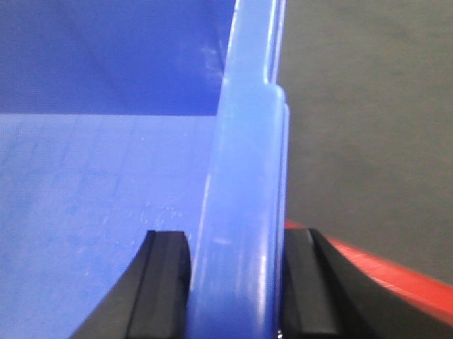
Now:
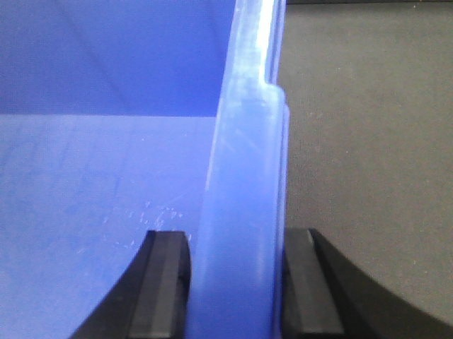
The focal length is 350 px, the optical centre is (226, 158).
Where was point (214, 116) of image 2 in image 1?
[215, 115]
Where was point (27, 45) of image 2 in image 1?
[29, 46]
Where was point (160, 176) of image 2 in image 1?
[161, 176]
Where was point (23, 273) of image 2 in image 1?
[24, 273]
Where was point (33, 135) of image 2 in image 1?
[34, 136]
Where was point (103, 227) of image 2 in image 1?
[104, 227]
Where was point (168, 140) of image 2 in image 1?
[168, 140]
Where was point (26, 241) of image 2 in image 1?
[28, 241]
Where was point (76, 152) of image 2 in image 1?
[77, 152]
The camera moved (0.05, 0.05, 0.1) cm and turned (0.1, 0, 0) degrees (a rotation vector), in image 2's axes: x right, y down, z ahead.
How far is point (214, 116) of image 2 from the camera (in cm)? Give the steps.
Same point in image 1: (215, 115)
Lens distortion: small
With the camera's turn undone = (215, 115) rotated by (-0.1, 0, 0) degrees = (215, 116)
Parallax in x = 215 - 214 = 1 px, too small to triangulate
Estimated depth ≈ 32.0 cm
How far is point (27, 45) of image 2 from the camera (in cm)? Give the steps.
Same point in image 1: (29, 46)
Lens distortion: small
With the camera's turn undone = (29, 46) rotated by (-0.1, 0, 0) degrees = (29, 47)
Parallax in x = 29 - 27 = 2 px, too small to triangulate
Estimated depth ≈ 26.2 cm
